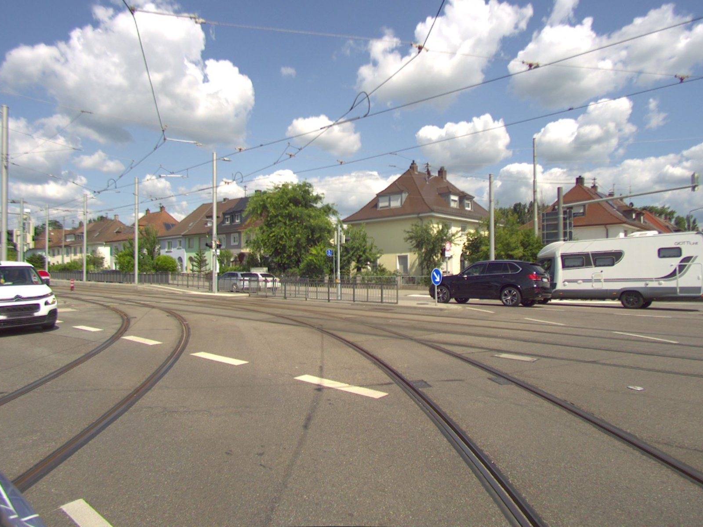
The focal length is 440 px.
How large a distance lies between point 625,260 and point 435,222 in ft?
65.9

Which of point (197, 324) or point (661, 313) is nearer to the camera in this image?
point (197, 324)

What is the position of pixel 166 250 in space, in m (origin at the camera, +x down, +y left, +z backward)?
(-1.91, 26.87, -63.10)

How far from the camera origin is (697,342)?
340 inches

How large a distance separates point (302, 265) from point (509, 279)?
24.3 metres

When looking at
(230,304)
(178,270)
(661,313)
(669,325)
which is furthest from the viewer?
(178,270)

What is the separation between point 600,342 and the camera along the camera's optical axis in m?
8.47

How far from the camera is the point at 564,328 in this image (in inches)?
413

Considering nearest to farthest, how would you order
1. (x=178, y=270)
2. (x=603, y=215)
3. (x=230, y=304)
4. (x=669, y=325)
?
(x=669, y=325), (x=230, y=304), (x=603, y=215), (x=178, y=270)

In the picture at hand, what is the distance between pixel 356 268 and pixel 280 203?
33.7ft

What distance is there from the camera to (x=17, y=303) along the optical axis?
10652 millimetres

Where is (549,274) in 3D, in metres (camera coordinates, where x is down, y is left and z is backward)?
(0.36, -6.98, -15.62)

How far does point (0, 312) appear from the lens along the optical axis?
10.4m

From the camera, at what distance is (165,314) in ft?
47.1

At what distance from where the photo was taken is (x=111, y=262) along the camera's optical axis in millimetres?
74407

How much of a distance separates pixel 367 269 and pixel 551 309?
21698 mm

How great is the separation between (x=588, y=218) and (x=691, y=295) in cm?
3230

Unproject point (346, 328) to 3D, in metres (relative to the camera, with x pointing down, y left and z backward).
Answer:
(1.52, 0.14, -10.50)

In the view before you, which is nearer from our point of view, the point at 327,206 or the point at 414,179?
the point at 414,179

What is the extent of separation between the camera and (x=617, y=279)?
57.8ft

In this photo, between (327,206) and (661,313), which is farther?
(327,206)

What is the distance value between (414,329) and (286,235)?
101 ft

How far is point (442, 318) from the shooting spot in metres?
13.0
